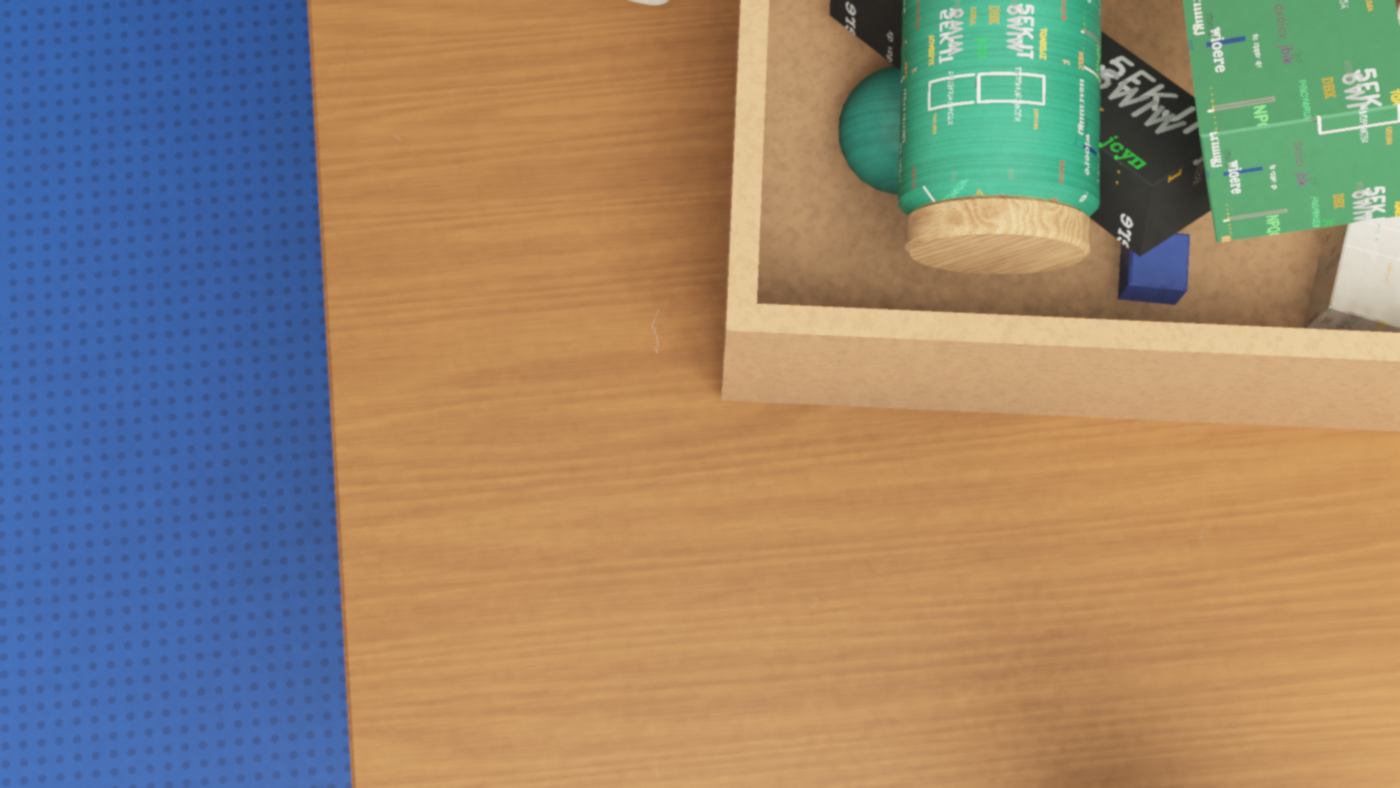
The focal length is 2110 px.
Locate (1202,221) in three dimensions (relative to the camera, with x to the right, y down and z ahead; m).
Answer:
(0.226, -0.078, 0.949)

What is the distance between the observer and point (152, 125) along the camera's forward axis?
64.79 inches

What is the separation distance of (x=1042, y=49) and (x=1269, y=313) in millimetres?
209

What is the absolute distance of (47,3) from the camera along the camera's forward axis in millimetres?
1668

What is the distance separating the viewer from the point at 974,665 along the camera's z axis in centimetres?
90.6

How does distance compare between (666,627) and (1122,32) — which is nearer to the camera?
(666,627)

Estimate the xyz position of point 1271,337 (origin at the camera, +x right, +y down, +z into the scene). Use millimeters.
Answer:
(221, -22, 816)

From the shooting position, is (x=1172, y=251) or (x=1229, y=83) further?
(x=1172, y=251)

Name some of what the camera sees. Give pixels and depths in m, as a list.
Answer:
- jar (999, 133): 0.793 m

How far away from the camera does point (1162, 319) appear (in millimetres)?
938

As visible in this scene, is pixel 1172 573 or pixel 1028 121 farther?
pixel 1172 573

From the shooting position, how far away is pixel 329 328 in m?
0.938

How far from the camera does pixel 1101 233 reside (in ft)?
3.108

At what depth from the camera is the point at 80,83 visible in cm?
165.3

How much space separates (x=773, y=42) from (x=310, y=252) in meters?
0.738

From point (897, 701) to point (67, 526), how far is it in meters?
0.872

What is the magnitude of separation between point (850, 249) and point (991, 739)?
8.83 inches

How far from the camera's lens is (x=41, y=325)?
1.608 metres
